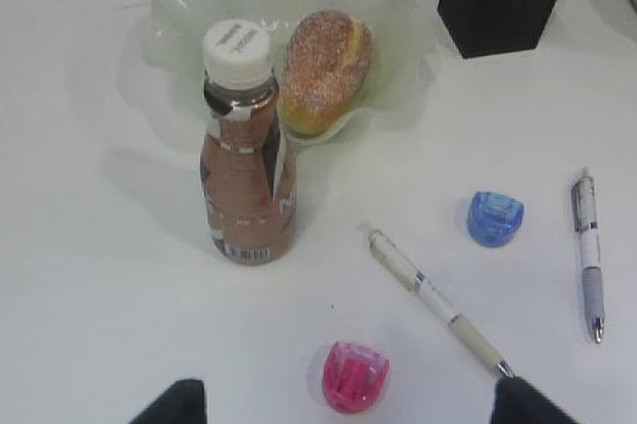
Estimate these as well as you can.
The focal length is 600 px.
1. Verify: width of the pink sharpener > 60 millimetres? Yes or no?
no
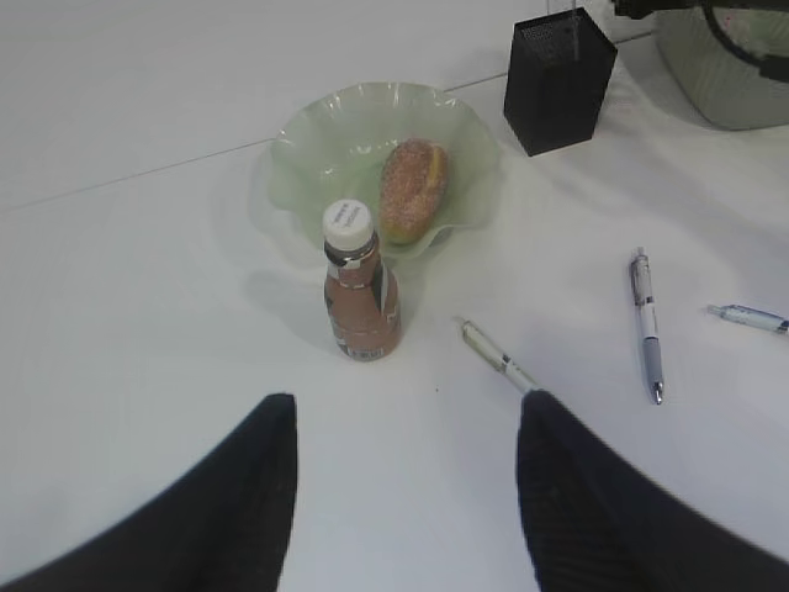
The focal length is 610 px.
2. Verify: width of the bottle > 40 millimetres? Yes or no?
yes
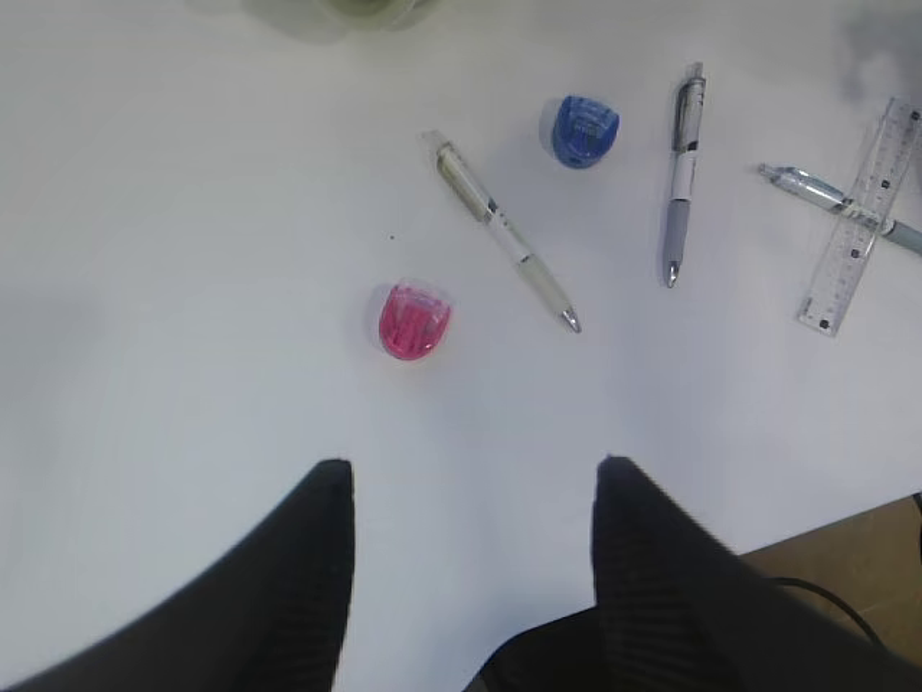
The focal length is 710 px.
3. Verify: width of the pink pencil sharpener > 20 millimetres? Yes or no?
yes
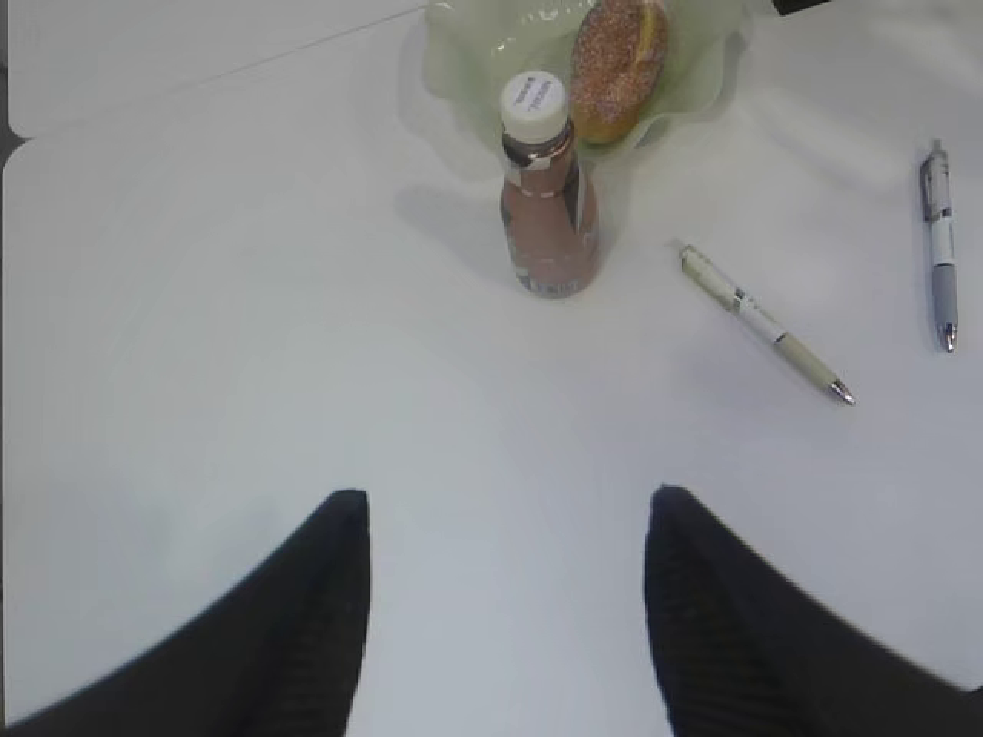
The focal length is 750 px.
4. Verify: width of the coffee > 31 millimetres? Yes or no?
yes
